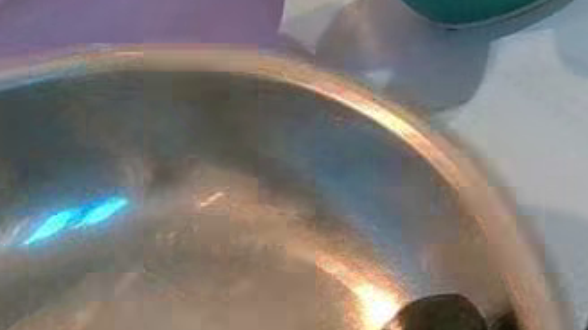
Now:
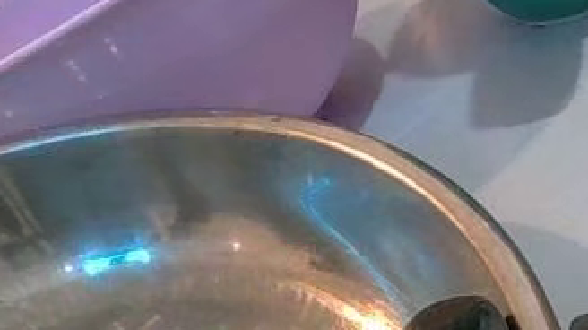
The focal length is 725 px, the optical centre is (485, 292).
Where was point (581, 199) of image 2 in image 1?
hidden
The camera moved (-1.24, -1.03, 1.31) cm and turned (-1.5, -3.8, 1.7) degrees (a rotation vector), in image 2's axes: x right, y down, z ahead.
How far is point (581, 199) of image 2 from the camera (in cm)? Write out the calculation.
In image 1: hidden, so can't triangulate
Estimated depth ≈ 14.4 cm
